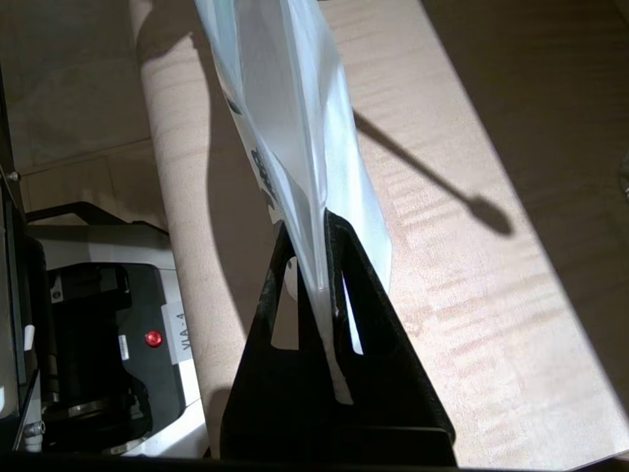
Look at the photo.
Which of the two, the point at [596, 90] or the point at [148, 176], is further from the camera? The point at [148, 176] is more distant.
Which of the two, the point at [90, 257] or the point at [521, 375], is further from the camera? The point at [90, 257] is more distant.
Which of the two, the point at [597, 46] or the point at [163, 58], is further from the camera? The point at [597, 46] is more distant.
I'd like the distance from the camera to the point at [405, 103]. Looks like 28.5 cm.
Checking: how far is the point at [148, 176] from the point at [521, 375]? Somewhere around 99.1 cm.
